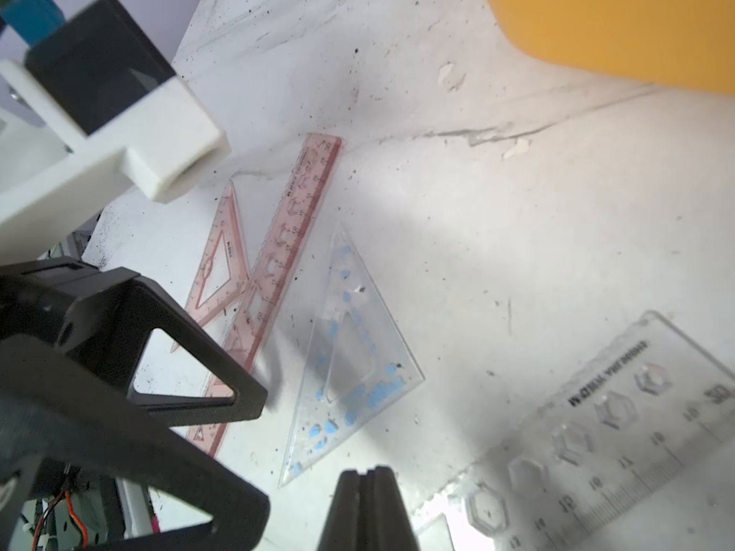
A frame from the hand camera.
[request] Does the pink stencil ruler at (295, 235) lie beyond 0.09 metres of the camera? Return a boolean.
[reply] True
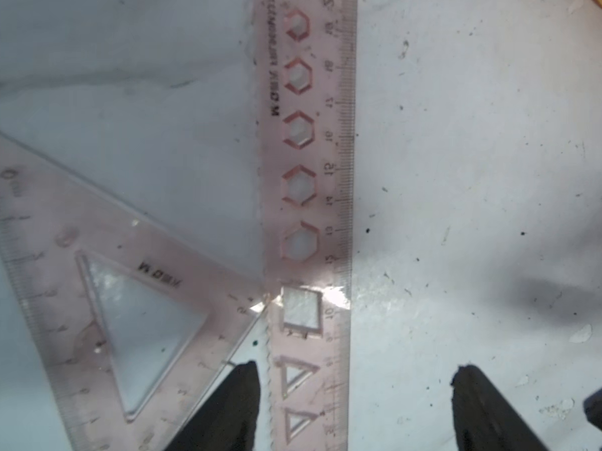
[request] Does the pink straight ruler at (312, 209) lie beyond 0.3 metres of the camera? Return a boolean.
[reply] False
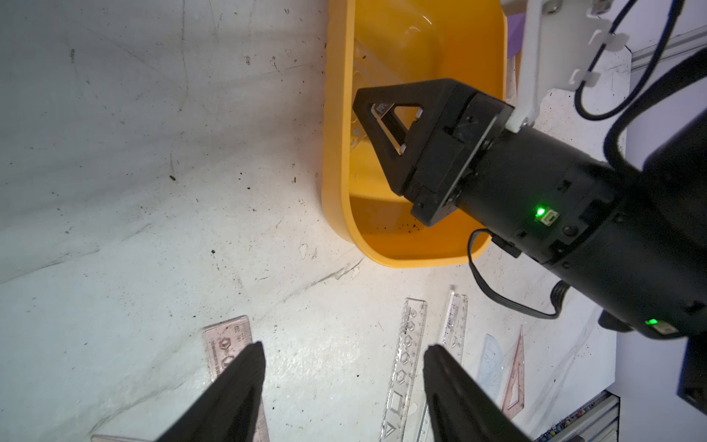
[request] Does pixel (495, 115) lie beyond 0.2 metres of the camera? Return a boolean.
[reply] False
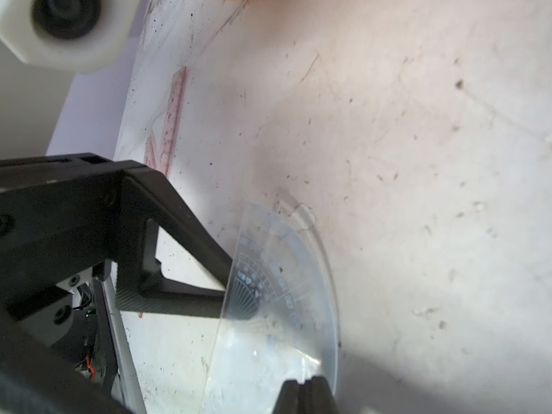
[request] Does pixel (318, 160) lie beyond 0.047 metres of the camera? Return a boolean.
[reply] True
